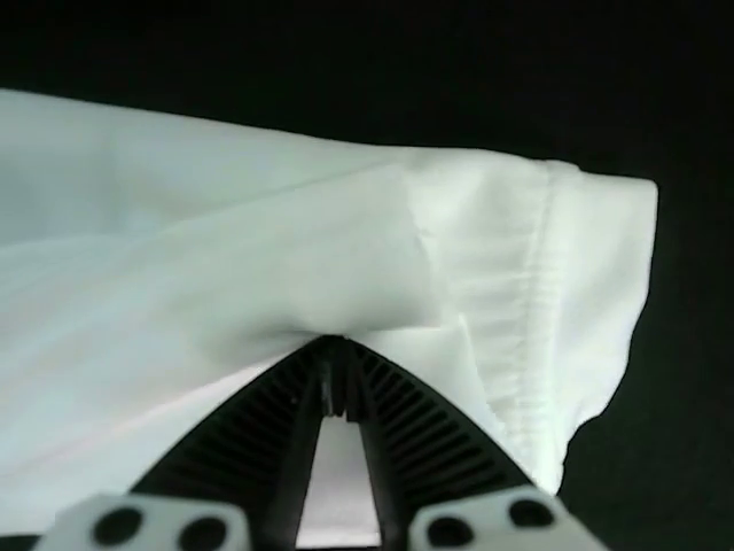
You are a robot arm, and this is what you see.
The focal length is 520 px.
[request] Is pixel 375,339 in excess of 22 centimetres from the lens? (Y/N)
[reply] N
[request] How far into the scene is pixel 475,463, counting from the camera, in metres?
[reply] It's roughly 0.092 metres from the lens.
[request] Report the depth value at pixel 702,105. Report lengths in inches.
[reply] That's 5.2 inches.
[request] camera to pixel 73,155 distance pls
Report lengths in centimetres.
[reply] Estimated at 12.3 centimetres.
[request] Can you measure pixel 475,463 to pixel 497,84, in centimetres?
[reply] About 8.9 centimetres.
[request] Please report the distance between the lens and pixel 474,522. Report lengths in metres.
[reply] Approximately 0.076 metres.
